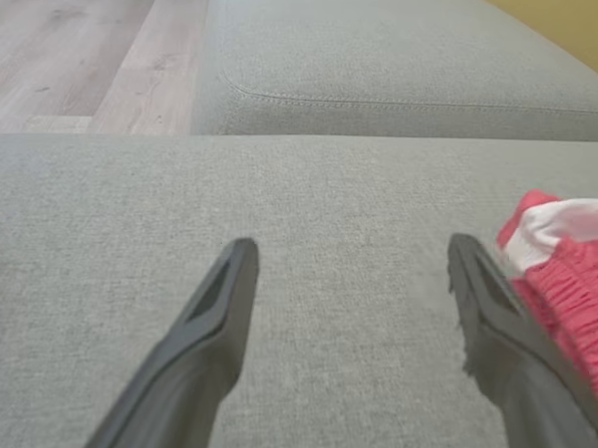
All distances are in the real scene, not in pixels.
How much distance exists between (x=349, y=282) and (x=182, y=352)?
15.6 centimetres

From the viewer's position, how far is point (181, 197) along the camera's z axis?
0.28 m

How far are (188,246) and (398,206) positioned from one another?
0.388 feet

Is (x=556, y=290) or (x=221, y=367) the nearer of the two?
(x=221, y=367)

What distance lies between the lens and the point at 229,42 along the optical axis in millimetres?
620

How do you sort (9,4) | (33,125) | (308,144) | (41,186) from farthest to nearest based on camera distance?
(9,4)
(33,125)
(308,144)
(41,186)

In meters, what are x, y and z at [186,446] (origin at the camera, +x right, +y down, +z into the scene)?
(-0.015, 0.030, 0.069)

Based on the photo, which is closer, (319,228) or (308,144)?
(319,228)

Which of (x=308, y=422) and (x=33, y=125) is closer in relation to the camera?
(x=308, y=422)

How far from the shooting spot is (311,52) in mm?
563

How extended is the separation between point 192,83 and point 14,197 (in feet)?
3.75

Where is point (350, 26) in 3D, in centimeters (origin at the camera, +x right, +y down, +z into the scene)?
(6.8, -26.0, 62.7)

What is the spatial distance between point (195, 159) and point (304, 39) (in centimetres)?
32.3

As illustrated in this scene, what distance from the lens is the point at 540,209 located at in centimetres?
21.5

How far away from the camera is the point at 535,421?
65 millimetres

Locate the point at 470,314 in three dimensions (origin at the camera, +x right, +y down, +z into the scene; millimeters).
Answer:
(31, 16, 85)

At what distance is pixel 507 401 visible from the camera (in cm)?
7.6

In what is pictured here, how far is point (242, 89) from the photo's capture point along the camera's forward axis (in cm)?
53.1

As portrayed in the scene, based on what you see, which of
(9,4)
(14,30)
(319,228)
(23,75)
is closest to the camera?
(319,228)

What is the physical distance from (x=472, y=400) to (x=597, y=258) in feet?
0.25

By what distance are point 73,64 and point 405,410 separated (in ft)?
4.88

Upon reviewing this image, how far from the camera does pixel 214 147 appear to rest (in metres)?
0.35

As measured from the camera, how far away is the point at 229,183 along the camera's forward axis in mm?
299
